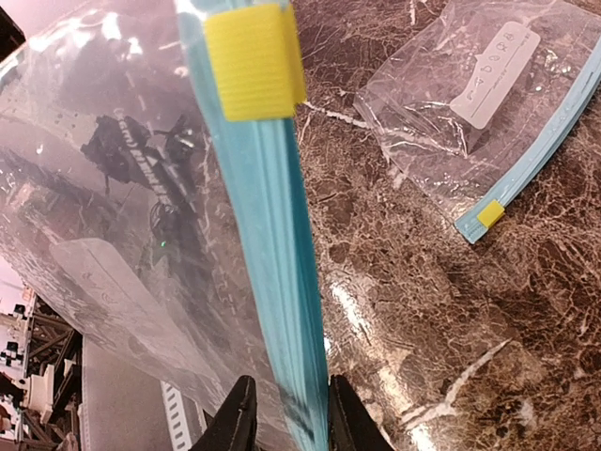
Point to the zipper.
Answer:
(281, 282)

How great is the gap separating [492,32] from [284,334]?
0.268 meters

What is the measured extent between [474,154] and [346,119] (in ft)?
0.412

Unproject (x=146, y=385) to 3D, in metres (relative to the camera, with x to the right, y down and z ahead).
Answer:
(-0.179, 0.196, 0.335)

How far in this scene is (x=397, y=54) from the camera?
0.827 ft

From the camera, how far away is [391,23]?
10.88 inches

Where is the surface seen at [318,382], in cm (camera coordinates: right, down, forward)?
(0.7, 3.9, 7.3)

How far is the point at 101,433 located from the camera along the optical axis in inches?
15.40

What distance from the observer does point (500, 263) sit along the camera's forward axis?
143 millimetres

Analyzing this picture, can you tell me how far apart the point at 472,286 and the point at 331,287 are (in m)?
0.095

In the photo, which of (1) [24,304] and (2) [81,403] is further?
(1) [24,304]

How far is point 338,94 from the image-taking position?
0.290 meters

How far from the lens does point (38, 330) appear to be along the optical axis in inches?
90.05

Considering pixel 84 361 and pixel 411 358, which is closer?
pixel 411 358

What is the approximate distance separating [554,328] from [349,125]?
21.5 centimetres

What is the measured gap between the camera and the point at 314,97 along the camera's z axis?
31.6 cm

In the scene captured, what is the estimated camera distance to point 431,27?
234mm
